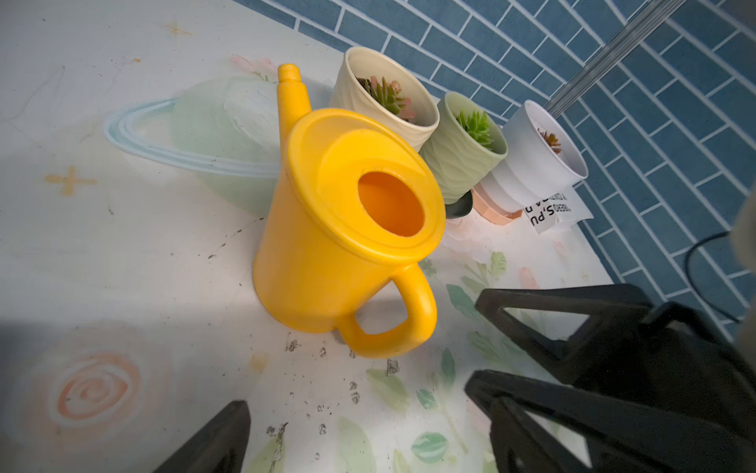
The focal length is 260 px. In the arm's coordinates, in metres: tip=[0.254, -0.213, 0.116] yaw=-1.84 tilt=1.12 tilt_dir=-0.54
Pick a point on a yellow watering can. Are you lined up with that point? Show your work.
Yellow watering can: pixel (355, 219)
Going straight down, the gripper lands at: (289, 420)
Gap right in the image ≈ -0.013 m (measured parallel to the ground, though from here the point appears right of the landing spot)
Gap up in the image ≈ 0.068 m
Image right, in the arm's axes = (cos(yaw), sin(yaw)) = (cos(-1.84), sin(-1.84)) = (-0.266, -0.964)
Image up, in the arm's axes = (-sin(yaw), cos(yaw)) = (0.964, -0.266)
Move = gap right × image right + gap up × image up = -0.013 × (-0.266, -0.964) + 0.068 × (0.964, -0.266) = (0.069, -0.006) m
New position = tip + move = (0.254, -0.213) + (0.069, -0.006) = (0.323, -0.219) m
Length of the move = √(0.069² + (-0.006)²) = 0.069 m
Lined up (within 0.02 m)? 0.069 ≥ 0.02, so no
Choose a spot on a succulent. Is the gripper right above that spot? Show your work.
Succulent: pixel (384, 92)
Going straight down, the gripper lands at: (289, 420)
Gap right in the image ≈ 0.026 m
Gap up in the image ≈ 0.251 m
Image right, in the arm's axes = (cos(yaw), sin(yaw)) = (cos(-1.84), sin(-1.84)) = (-0.266, -0.964)
Image up, in the arm's axes = (-sin(yaw), cos(yaw)) = (0.964, -0.266)
Move = gap right × image right + gap up × image up = 0.026 × (-0.266, -0.964) + 0.251 × (0.964, -0.266) = (0.235, -0.092) m
New position = tip + move = (0.254, -0.213) + (0.235, -0.092) = (0.489, -0.305) m
Length of the move = √(0.235² + (-0.092)²) = 0.252 m
Lined up (within 0.02 m)? 0.252 ≥ 0.02, so no
